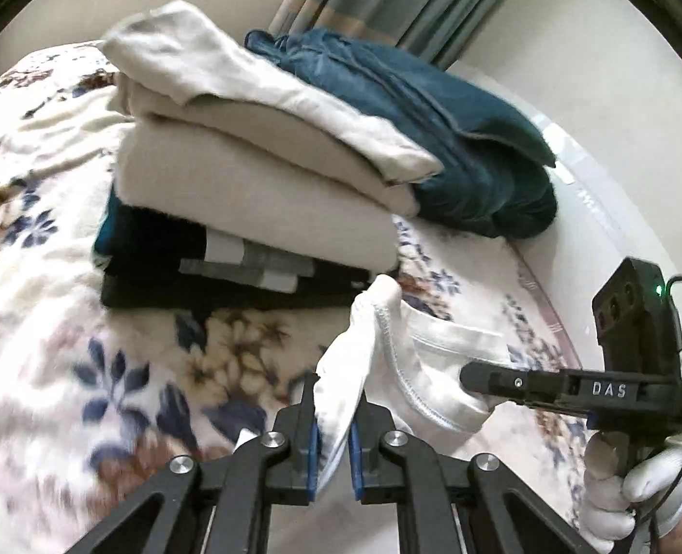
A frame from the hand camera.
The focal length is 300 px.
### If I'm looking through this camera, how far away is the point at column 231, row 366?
~23.3 cm

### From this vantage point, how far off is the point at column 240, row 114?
~17.0 cm

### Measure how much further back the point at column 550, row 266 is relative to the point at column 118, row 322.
~58.8 cm

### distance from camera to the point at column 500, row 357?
~19.8 cm

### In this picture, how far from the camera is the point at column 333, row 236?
~26.5 cm

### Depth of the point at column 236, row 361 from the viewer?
~23.9 cm

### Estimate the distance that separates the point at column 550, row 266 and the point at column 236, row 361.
~95.0 cm

